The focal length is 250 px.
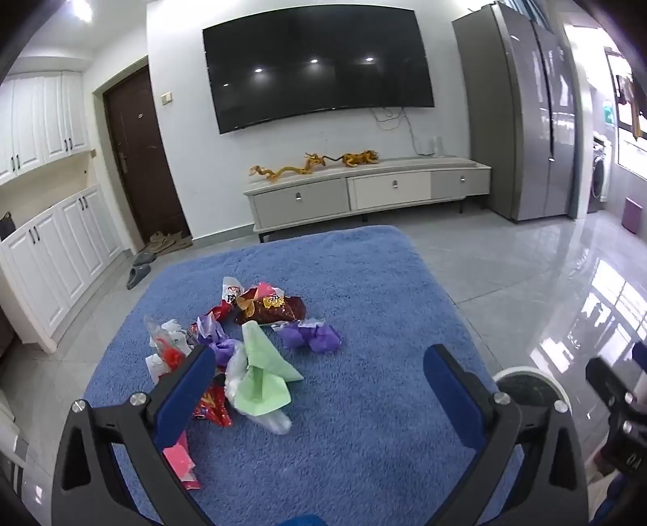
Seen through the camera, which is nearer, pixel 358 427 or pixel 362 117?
pixel 358 427

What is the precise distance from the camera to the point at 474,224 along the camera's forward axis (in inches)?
58.25

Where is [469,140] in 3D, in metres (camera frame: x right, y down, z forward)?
(1.289, -1.137, 1.619)

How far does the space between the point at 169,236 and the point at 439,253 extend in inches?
95.78

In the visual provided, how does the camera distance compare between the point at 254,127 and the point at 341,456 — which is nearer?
the point at 341,456

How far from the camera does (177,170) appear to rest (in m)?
1.554

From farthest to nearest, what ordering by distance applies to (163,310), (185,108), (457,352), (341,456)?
(185,108) > (163,310) > (457,352) > (341,456)

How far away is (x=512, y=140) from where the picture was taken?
3.779ft

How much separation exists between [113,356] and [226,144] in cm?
162.3

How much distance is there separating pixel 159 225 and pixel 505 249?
316.7cm

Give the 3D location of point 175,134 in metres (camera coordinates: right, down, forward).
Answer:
(-1.067, -1.026, 1.394)

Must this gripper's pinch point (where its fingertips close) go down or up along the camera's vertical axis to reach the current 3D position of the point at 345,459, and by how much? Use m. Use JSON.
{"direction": "down", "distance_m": 0.129}

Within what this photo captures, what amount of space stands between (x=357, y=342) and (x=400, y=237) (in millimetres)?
272

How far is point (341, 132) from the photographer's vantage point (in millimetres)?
1554

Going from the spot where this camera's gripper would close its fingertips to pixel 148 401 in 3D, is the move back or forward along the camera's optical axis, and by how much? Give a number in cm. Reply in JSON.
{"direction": "back", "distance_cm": 7.0}

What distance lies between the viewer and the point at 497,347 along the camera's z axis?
694 millimetres

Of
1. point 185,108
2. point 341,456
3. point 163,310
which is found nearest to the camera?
point 341,456

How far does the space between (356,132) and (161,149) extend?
1913 millimetres

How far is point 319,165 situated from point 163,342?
1594 mm

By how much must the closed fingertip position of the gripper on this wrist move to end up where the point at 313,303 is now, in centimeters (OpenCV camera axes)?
(-0.9, 1.0, 22.9)

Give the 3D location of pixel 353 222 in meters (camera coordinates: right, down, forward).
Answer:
(0.240, -0.358, 1.718)

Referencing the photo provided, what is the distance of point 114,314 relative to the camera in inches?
51.28

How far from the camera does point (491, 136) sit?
1340mm

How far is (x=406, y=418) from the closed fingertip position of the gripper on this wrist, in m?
0.146

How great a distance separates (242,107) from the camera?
1319 mm

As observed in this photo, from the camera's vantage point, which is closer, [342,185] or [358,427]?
[358,427]

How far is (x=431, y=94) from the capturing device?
1356 mm
